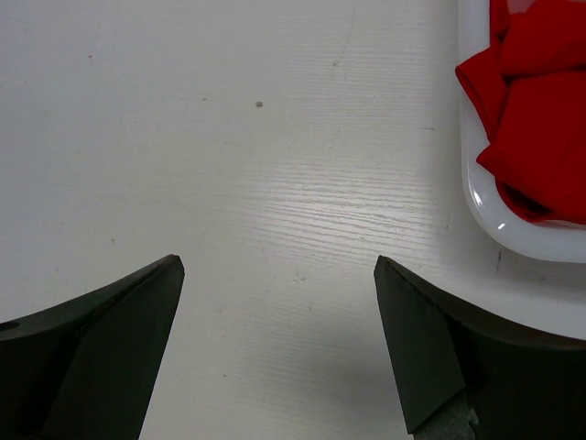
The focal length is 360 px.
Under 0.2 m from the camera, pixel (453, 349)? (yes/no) Yes.
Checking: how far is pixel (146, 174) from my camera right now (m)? About 0.338 m.
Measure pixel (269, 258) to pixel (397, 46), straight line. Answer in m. About 0.203 m.
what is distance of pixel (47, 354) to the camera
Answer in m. About 0.068 m.
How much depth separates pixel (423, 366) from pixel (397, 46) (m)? About 0.193 m.
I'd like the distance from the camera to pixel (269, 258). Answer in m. About 0.296 m.
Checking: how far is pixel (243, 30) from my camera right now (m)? About 0.331 m.
